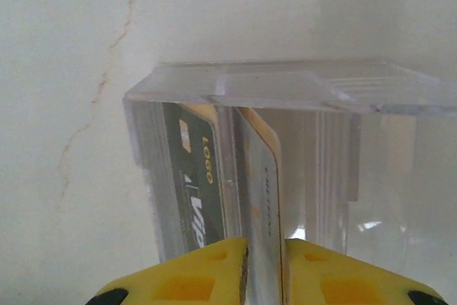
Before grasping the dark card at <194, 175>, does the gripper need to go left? yes
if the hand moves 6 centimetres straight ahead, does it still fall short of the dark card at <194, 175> no
